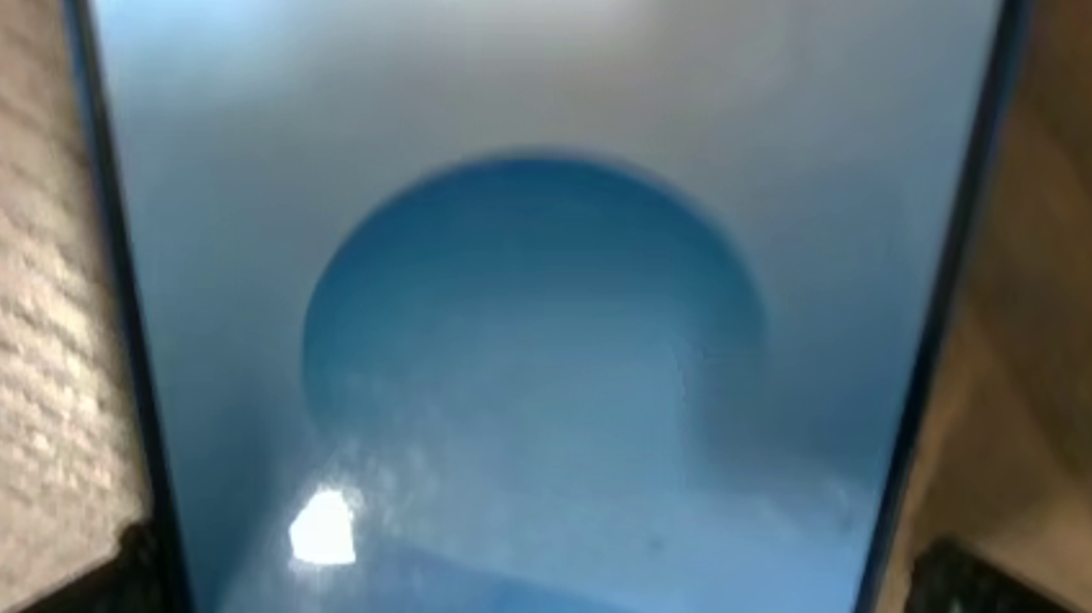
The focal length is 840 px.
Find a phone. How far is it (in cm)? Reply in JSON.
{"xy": [547, 91], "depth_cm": 7.3}
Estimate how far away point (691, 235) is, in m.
0.078
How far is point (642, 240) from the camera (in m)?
0.078
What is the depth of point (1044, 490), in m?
0.097
